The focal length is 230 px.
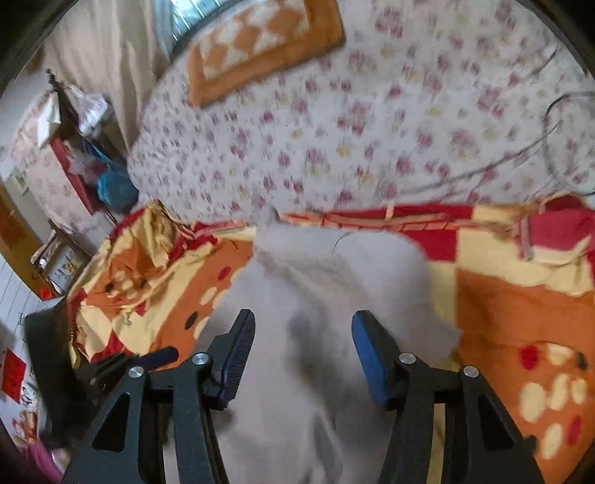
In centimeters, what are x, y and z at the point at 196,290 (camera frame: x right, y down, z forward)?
(-19.2, 6.6, 39.3)

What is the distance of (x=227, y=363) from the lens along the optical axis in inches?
2.94

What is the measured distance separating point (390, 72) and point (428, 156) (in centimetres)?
17.3

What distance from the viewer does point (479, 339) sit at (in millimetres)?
159

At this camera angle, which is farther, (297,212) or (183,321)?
(297,212)

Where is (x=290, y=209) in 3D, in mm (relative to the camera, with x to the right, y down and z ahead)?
(-20, -89, 455)

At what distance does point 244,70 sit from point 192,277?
1.495 feet

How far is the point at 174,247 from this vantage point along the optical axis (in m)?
0.58

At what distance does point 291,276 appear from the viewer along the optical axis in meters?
0.21

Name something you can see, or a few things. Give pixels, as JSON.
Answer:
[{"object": "orange checked pillow", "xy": [260, 44]}]

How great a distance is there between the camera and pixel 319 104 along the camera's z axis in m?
0.37

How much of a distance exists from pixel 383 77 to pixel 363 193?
0.23m

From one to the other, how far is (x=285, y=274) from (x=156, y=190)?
28.03 inches

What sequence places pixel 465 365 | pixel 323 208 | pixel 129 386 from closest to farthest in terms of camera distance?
pixel 129 386 < pixel 465 365 < pixel 323 208

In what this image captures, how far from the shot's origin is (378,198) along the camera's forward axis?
0.37 metres

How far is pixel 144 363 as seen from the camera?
173 millimetres

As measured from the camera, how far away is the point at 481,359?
14.4cm

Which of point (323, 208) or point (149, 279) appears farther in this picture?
point (149, 279)
